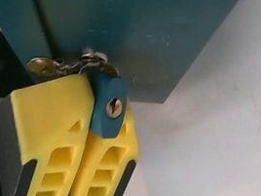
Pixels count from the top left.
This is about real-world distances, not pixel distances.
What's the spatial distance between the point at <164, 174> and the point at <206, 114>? About 12.9cm.
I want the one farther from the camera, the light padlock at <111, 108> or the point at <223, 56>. The point at <223, 56>.
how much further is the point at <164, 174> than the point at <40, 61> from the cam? About 22.8cm.
